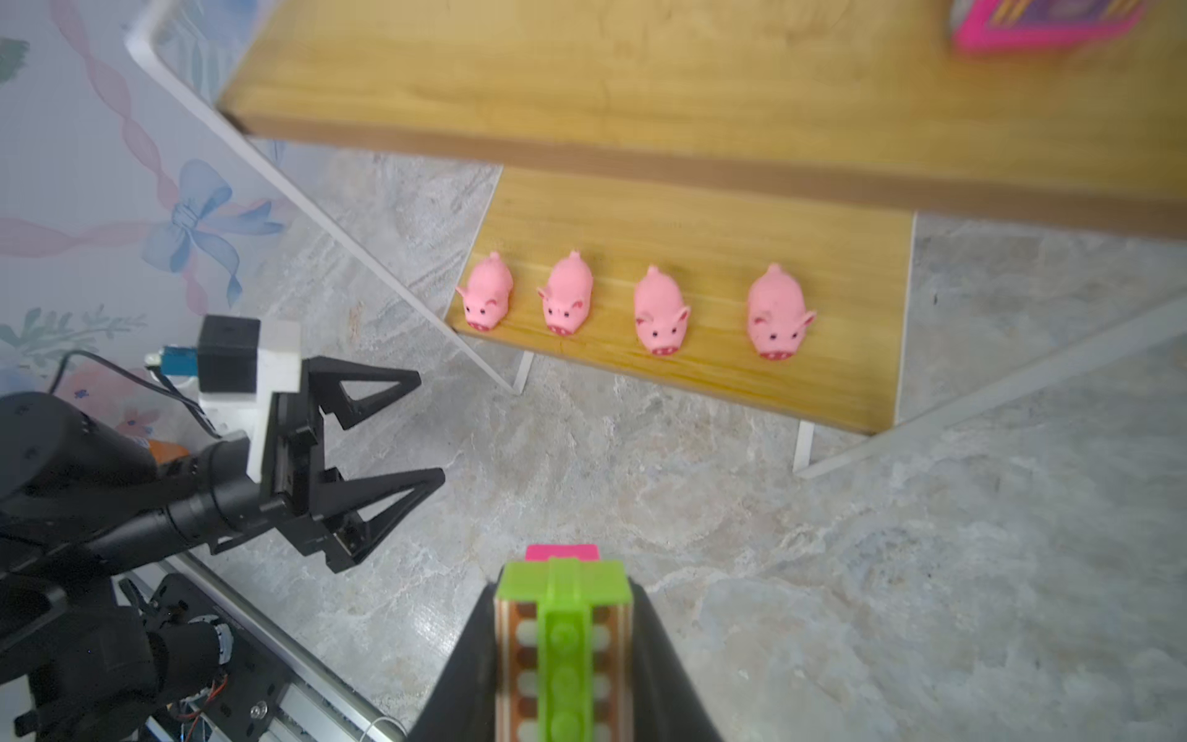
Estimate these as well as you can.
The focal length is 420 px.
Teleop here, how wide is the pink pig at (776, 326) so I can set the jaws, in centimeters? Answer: 3.9 centimeters
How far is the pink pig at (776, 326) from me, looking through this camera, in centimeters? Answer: It's about 23.2 centimeters away.
